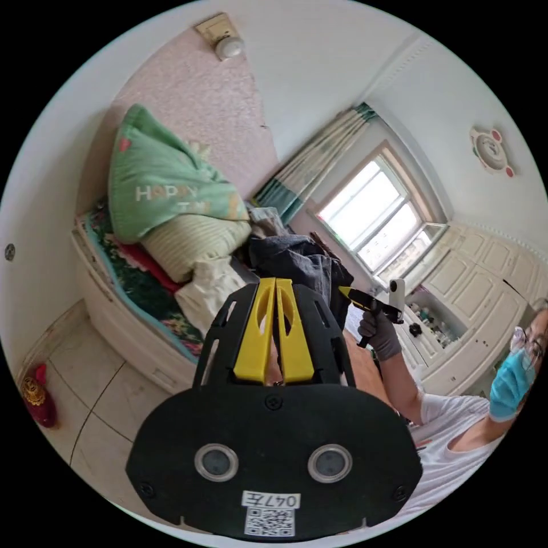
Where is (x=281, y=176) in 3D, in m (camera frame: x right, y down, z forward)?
(0.094, -1.515, 2.096)

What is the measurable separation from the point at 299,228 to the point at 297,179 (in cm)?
94.6

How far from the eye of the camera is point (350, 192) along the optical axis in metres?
2.774

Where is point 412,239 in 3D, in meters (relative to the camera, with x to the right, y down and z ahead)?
(3.137, -0.894, 2.794)

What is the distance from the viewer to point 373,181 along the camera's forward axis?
8.591 feet

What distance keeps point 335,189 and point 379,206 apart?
1.279 metres

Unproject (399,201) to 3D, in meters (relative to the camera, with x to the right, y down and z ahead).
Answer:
(2.735, -1.700, 2.649)

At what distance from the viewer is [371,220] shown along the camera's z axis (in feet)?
9.889

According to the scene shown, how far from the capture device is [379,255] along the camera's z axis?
3.235 metres

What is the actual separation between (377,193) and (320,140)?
172.0 cm

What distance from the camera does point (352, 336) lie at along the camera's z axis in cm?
126.7

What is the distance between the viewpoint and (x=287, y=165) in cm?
204.0

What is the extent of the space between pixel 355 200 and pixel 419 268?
1.877 metres

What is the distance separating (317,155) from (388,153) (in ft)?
5.261

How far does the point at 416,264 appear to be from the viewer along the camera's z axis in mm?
2409

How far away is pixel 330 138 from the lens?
6.132 feet

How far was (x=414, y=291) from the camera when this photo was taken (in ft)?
7.516
